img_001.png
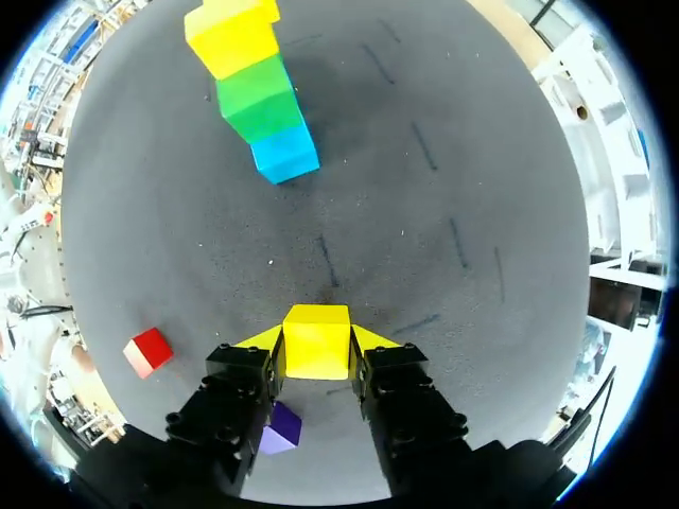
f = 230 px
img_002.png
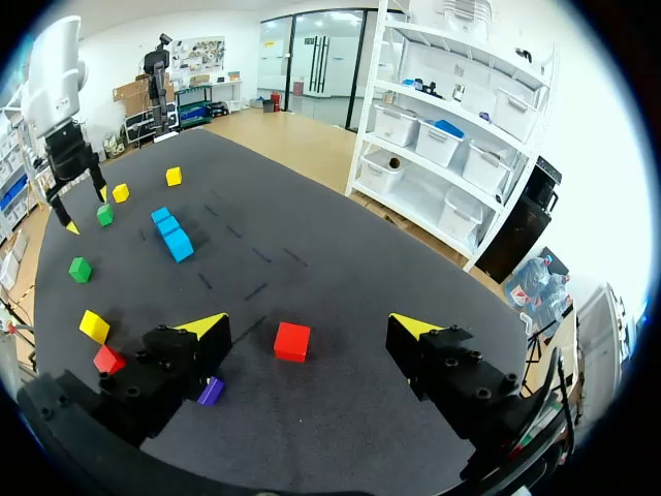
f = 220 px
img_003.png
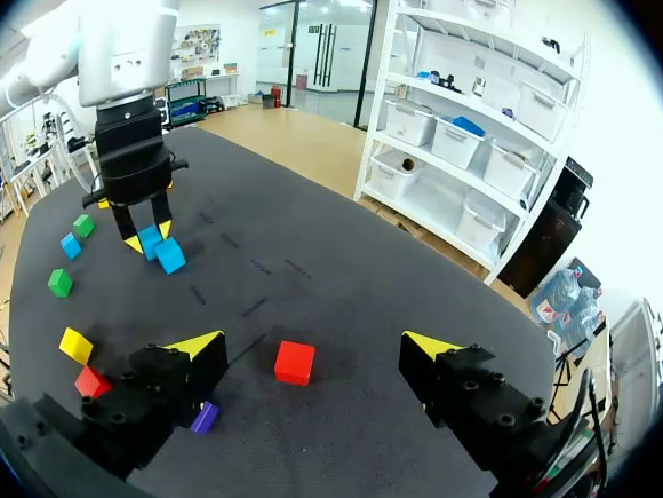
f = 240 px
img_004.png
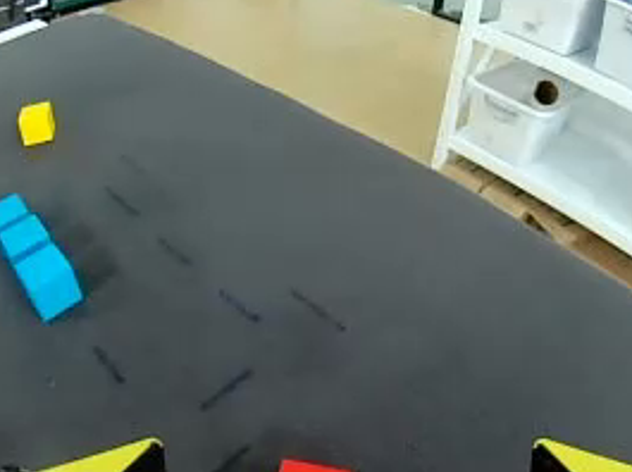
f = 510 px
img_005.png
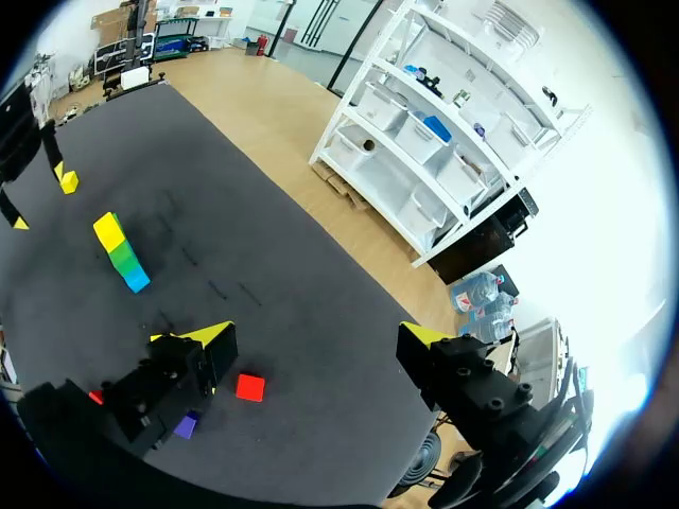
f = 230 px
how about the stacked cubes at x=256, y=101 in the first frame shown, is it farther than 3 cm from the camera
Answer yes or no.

yes

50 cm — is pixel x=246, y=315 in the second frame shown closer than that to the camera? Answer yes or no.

yes

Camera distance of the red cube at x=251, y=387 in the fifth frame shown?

Roughly 21.2 cm from the viewpoint.

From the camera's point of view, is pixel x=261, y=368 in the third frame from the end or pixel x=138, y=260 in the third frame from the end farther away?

My answer is pixel x=138, y=260 in the third frame from the end.

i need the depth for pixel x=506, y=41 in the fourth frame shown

Estimated at 128.2 cm.

